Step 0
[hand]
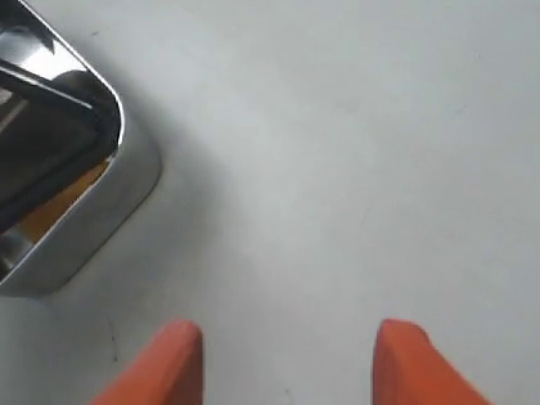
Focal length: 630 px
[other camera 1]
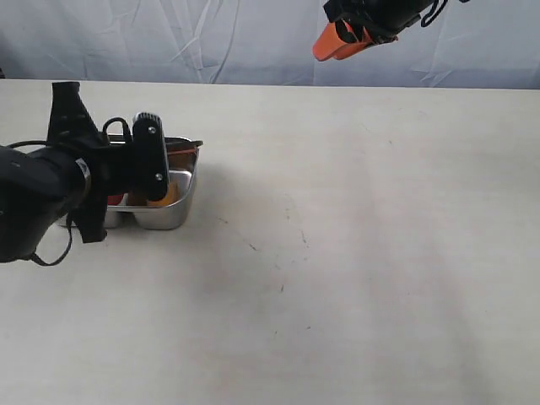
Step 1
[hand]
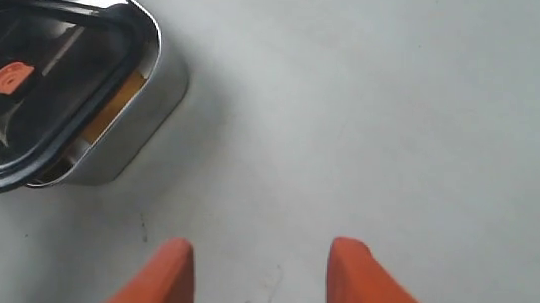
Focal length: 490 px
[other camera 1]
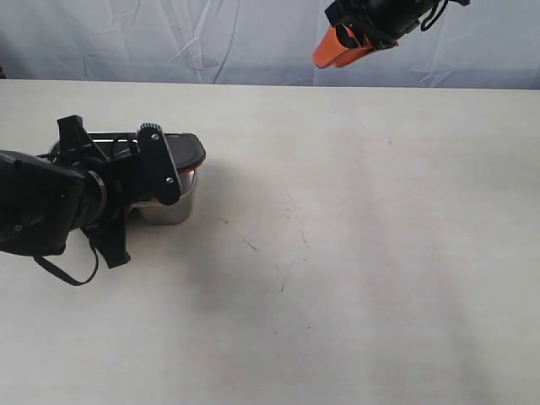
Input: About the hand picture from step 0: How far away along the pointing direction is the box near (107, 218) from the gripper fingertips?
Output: 0.254 meters
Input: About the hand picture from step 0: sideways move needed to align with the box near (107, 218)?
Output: 0.109 meters to the left
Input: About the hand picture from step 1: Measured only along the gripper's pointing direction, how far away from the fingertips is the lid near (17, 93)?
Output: 0.240 meters
